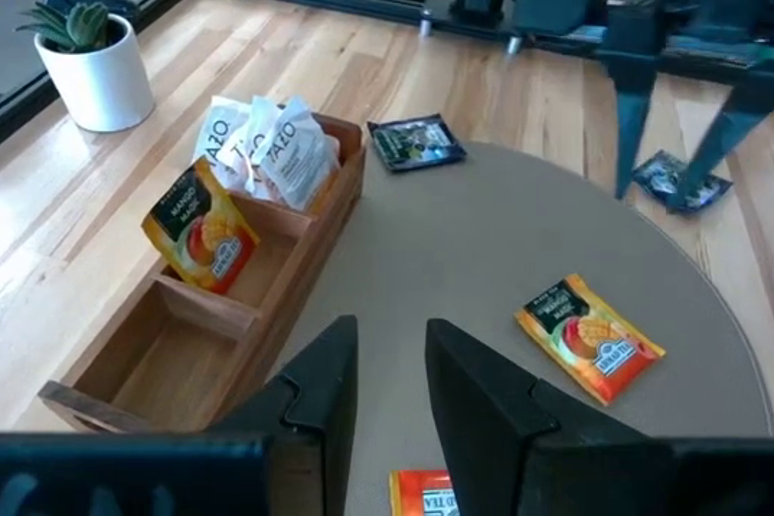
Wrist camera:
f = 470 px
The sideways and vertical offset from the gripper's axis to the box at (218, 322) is 9.3cm left and 7.3cm down.
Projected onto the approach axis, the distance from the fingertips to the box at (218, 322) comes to 14.9cm.
